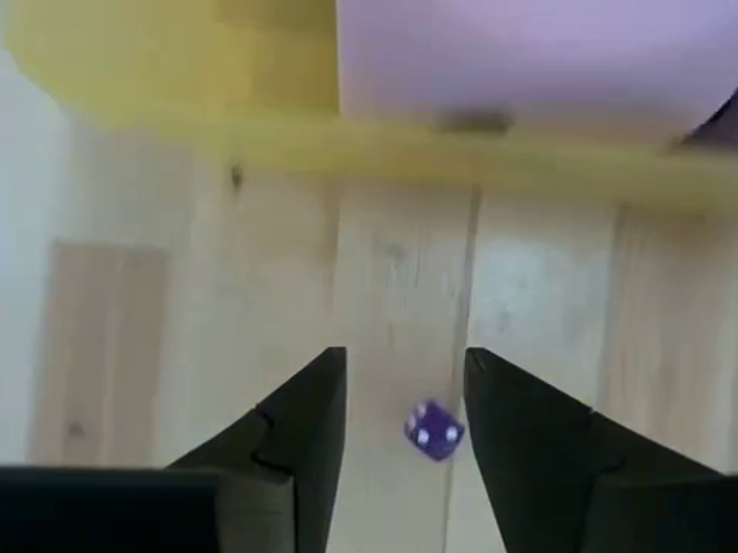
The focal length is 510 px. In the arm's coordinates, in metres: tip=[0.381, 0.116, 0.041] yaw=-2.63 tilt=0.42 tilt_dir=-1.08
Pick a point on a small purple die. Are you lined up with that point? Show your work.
Small purple die: at (436, 431)
Going straight down, the gripper lands at: (392, 350)
Offset right in the image ≈ 0.012 m
Offset up in the image ≈ -0.023 m
Image right, in the arm's axes = (cos(yaw), sin(yaw)) = (cos(-2.63), sin(-2.63)) = (-0.872, -0.490)
Image up, in the arm's axes = (-sin(yaw), cos(yaw)) = (0.490, -0.872)
Move = offset right × image right + offset up × image up = 0.012 × (-0.872, -0.490) + (-0.023) × (0.490, -0.872) = (-0.022, 0.014) m
Goal = tip + move = (0.381, 0.116) + (-0.022, 0.014) = (0.359, 0.130) m
Distance to move = √((-0.022)² + 0.014²) = 0.026 m
Lined up (within 0.02 m)? 0.026 ≥ 0.02, so no
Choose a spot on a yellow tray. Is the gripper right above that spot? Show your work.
Yellow tray: at (211, 70)
Going straight down, the gripper lands at: (392, 350)
Offset right in the image ≈ -0.058 m
Offset up in the image ≈ 0.089 m
Image right, in the arm's axes = (cos(yaw), sin(yaw)) = (cos(-2.63), sin(-2.63)) = (-0.872, -0.490)
Image up, in the arm's axes = (-sin(yaw), cos(yaw)) = (0.490, -0.872)
Move = offset right × image right + offset up × image up = -0.058 × (-0.872, -0.490) + 0.089 × (0.490, -0.872) = (0.094, -0.049) m
Goal = tip + move = (0.381, 0.116) + (0.094, -0.049) = (0.475, 0.067) m
Distance to move = √(0.094² + (-0.049)²) = 0.106 m
Lined up (within 0.02 m)? 0.106 ≥ 0.02, so no
